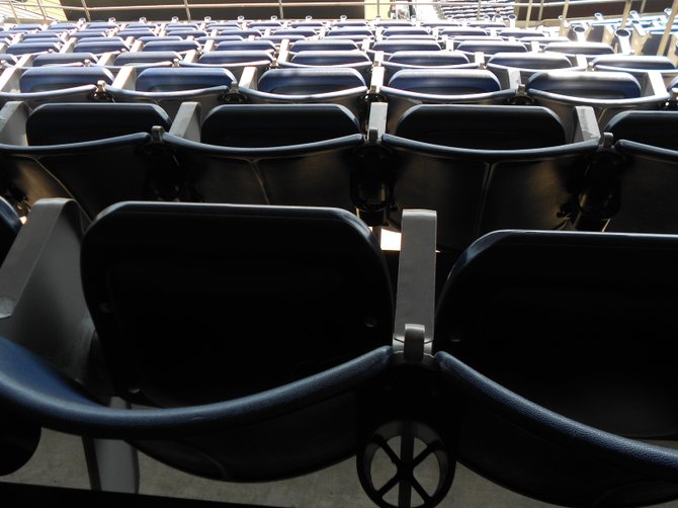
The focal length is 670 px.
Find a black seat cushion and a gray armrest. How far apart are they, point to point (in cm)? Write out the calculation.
Black seat cushion: pixel (231, 297), depth ≈ 95.2 cm
Gray armrest: pixel (415, 284), depth ≈ 94.1 cm
Gap across the image ≈ 26.0 cm
Depth gap = 95.2 - 94.1 = 1.1 cm
Distance = sqrt(gap across the image^2 + depth gap^2) = sqrt(26.0^2 + 1.1^2) = 26.0 cm
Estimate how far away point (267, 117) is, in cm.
155.2
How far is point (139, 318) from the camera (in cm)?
99.3
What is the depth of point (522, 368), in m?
0.95
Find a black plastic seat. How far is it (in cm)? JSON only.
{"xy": [488, 169], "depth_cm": 138.1}
